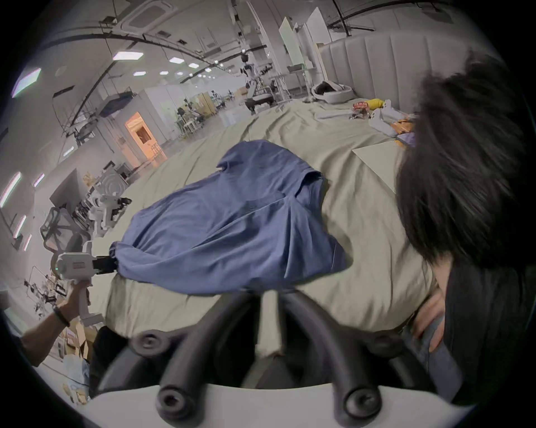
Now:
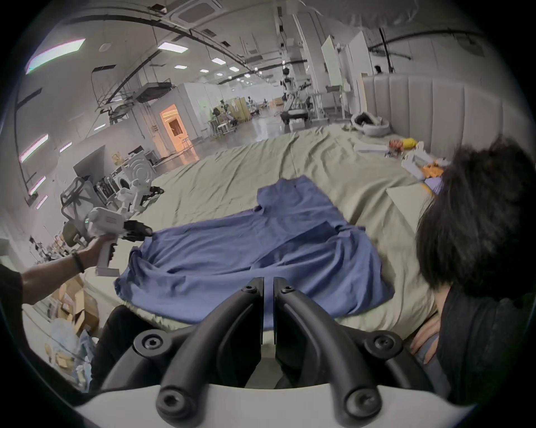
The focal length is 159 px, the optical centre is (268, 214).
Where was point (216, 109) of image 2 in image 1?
[180, 109]
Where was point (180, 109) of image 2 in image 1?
[145, 116]
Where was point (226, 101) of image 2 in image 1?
[189, 99]
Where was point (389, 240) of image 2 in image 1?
[365, 206]
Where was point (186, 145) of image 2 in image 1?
[156, 150]
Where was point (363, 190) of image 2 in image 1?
[326, 154]
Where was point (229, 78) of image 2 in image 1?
[190, 75]
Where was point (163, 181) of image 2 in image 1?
[131, 191]
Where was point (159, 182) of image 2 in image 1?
[128, 192]
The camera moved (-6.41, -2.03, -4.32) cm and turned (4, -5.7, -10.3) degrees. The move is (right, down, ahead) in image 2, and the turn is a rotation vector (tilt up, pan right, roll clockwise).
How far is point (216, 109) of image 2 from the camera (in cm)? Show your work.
In image 1: (180, 109)
Lens distortion: too large to triangulate
Depth ≈ 529.9 cm
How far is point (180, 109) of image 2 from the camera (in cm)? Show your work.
In image 1: (145, 116)
Lens distortion: too large to triangulate
Depth ≈ 538.0 cm
